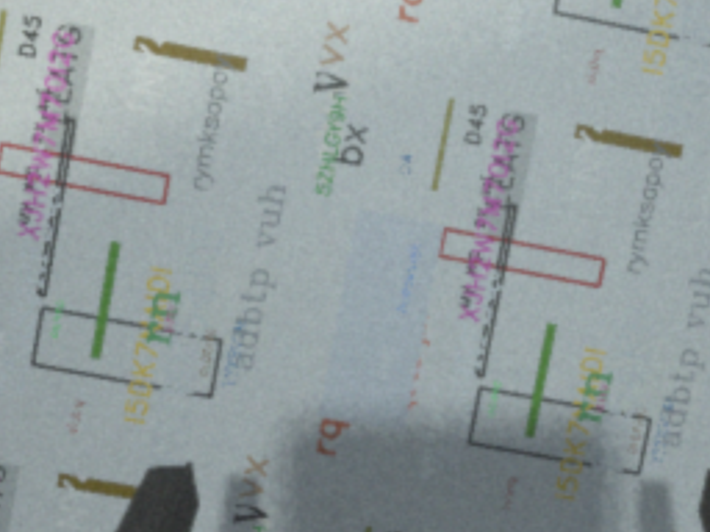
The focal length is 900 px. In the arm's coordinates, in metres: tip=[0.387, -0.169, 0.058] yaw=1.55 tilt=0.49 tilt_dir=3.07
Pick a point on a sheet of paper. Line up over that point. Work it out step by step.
Sheet of paper: at (411, 211)
Where the gripper would land: (443, 394)
Error right in the image ≈ -0.008 m
Error up in the image ≈ 0.041 m
Image right, in the arm's axes = (cos(yaw), sin(yaw)) = (cos(1.55), sin(1.55)) = (0.021, 1.000)
Image up, in the arm's axes = (-sin(yaw), cos(yaw)) = (-1.000, 0.021)
Move = error right × image right + error up × image up = -0.008 × (0.021, 1.000) + 0.041 × (-1.000, 0.021) = (-0.041, -0.007) m
Target = tip + move = (0.387, -0.169) + (-0.041, -0.007) = (0.346, -0.176) m
Distance to move = √((-0.041)² + (-0.007)²) = 0.042 m
Lined up already (within 0.02 m)? 0.042 ≥ 0.02, so no
